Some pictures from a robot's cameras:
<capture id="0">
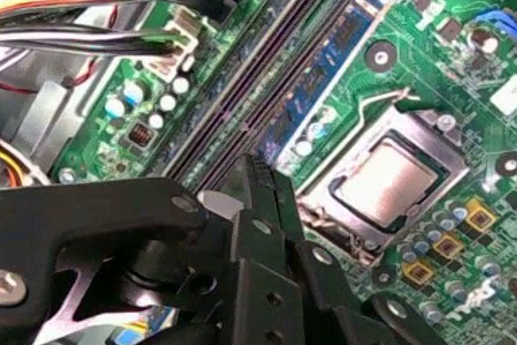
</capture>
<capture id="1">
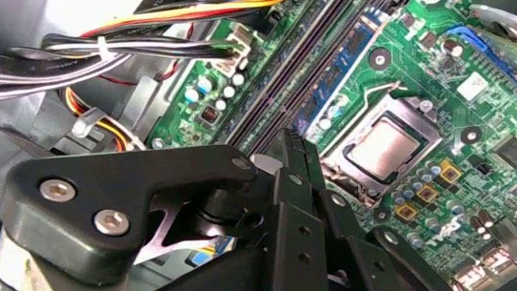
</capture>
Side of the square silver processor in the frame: right.
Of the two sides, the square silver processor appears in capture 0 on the right.
